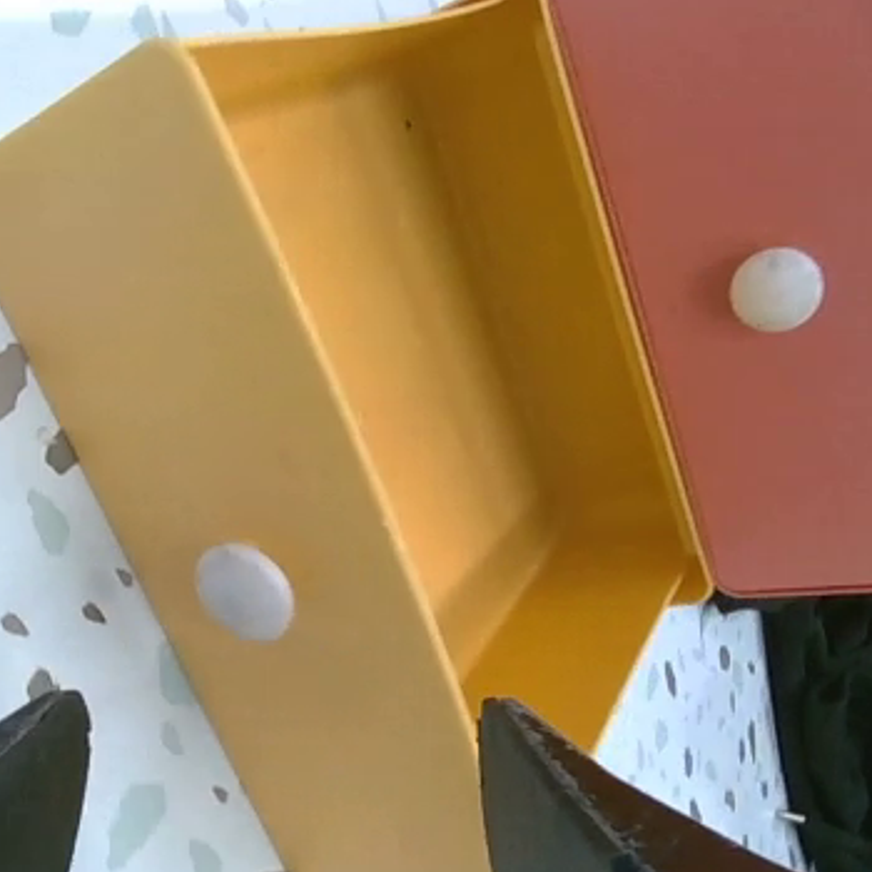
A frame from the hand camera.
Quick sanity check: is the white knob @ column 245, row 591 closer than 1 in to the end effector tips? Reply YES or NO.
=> NO
